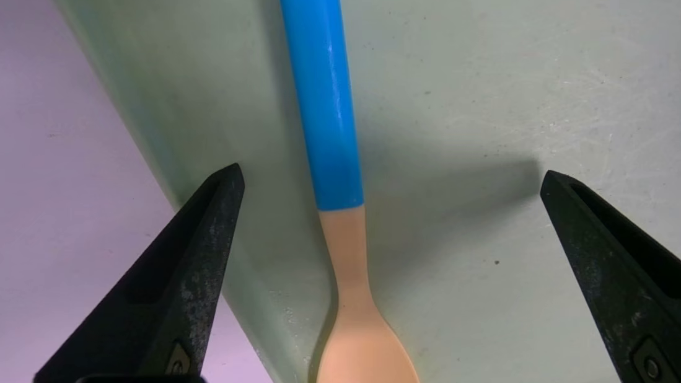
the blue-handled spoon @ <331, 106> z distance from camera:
10 centimeters
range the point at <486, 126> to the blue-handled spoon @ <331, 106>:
5 centimeters
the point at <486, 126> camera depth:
12 centimeters
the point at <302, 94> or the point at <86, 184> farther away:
the point at <86, 184>
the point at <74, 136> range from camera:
13 centimeters
